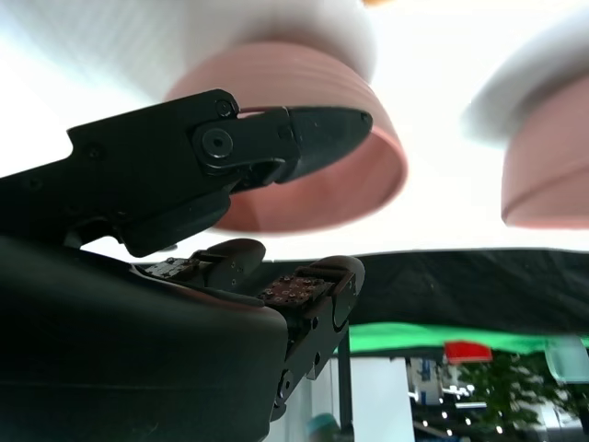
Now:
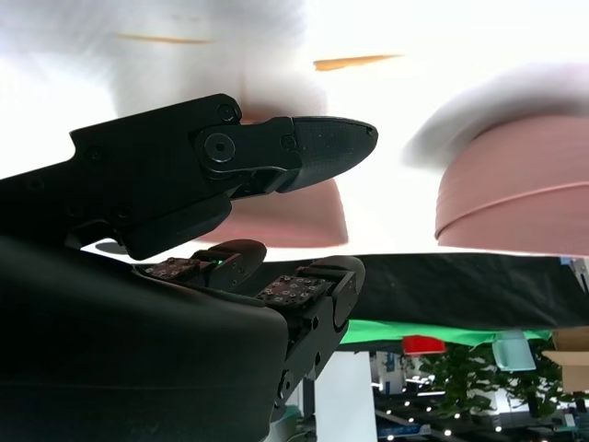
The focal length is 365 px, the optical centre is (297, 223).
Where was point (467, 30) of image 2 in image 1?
out of view
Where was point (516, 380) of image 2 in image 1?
[566, 393]
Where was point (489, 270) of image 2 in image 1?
[539, 270]
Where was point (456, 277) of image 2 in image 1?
[503, 278]
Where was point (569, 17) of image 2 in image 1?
out of view
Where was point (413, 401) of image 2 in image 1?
[452, 412]
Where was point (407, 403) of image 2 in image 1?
[445, 415]
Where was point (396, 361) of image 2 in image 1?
[431, 370]
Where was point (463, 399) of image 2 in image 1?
[506, 411]
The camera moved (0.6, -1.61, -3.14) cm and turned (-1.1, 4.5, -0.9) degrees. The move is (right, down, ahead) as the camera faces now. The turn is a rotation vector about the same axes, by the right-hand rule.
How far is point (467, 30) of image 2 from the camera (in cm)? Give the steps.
Same point in image 1: out of view, so can't triangulate
Depth ≈ 16.3 cm
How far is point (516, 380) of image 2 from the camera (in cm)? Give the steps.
Same point in image 1: (566, 393)
Lens distortion: small
With the camera's turn undone = (566, 393) rotated by (1.1, -4.5, 0.9) degrees = (520, 380)
Disparity in x = 520 - 516 = 4 px, too small to triangulate
Depth ≈ 271.2 cm
